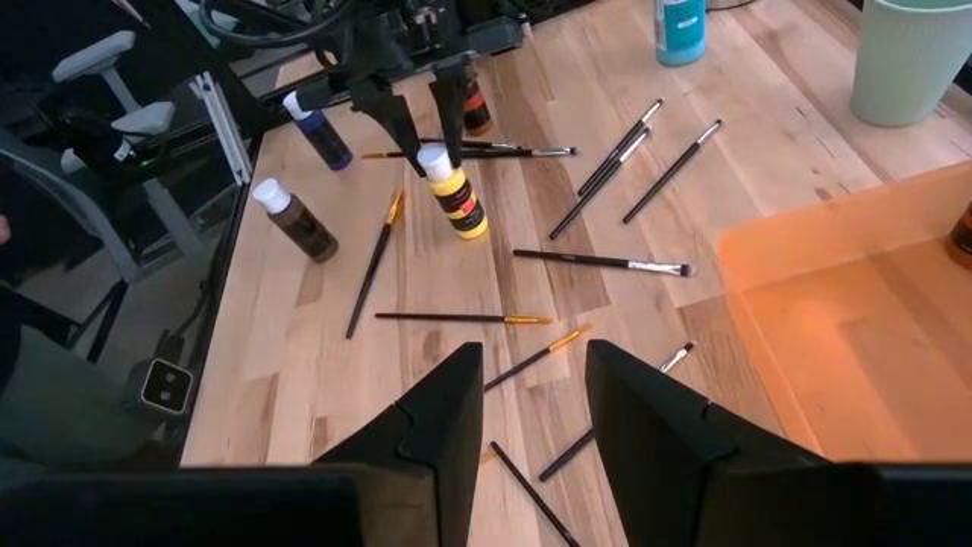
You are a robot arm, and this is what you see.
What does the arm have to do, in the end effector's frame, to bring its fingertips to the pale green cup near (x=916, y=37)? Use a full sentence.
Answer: In the end effector's own frame, reaching the pale green cup near (x=916, y=37) takes a move of 27.2 centimetres right, 8.9 centimetres up and 27.1 centimetres forward.
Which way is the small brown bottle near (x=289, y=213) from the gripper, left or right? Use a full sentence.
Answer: Compared with the jaws, the small brown bottle near (x=289, y=213) is off to the left.
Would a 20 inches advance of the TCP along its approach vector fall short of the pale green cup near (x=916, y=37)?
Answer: nope
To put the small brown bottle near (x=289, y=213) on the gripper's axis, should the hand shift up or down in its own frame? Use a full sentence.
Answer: To aim directly at the small brown bottle near (x=289, y=213), the end effector must shift, in its own frame, down.
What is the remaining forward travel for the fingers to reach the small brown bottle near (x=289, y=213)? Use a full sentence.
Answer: Projected onto the approach axis, the distance from the fingertips to the small brown bottle near (x=289, y=213) comes to 36.0 centimetres.
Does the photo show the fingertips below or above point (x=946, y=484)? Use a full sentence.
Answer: In the photo, the fingertips are above point (x=946, y=484).
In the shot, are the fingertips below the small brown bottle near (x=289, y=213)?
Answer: Yep.
